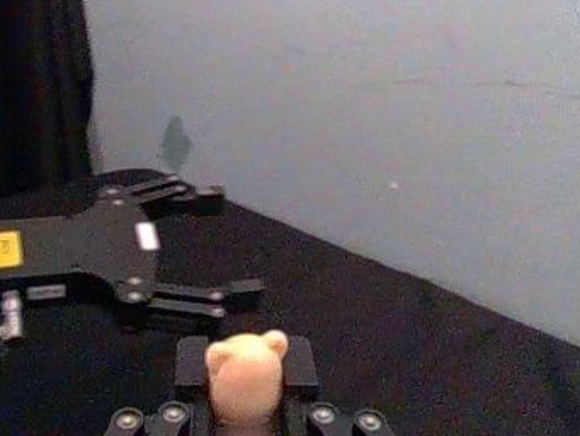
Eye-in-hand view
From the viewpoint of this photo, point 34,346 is 51 centimetres away.
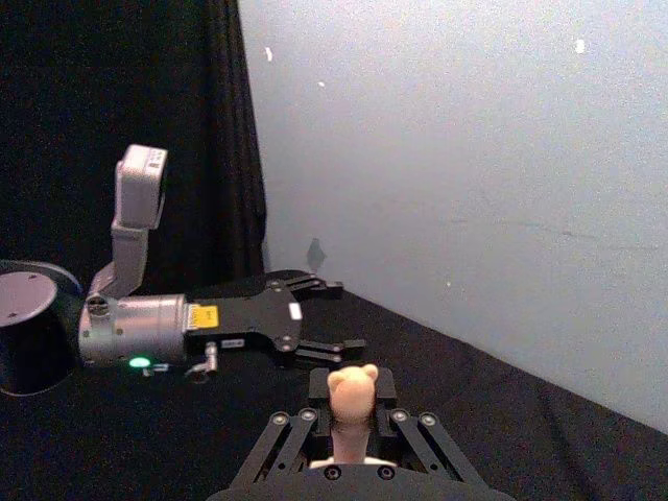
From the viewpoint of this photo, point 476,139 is 50 centimetres away.
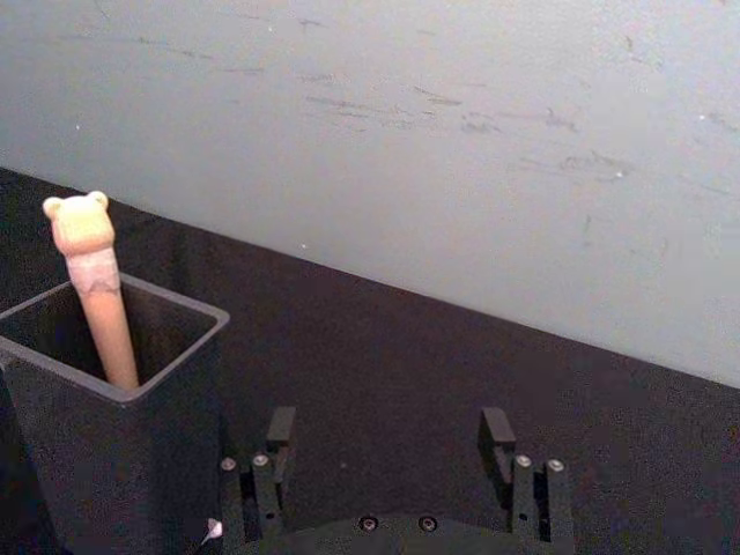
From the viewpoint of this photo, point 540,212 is 39 centimetres away.
